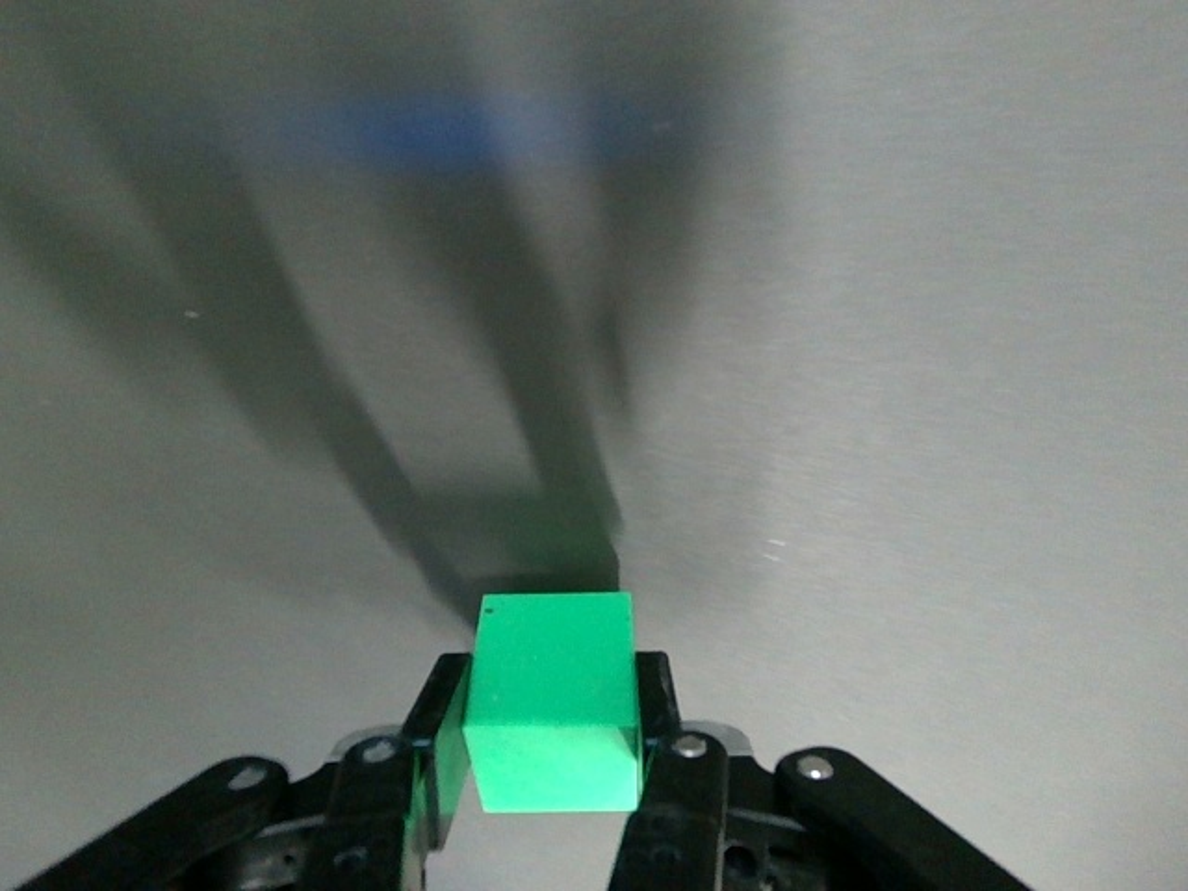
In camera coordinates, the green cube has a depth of 14.4 centimeters.
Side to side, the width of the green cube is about 3.4 centimeters.
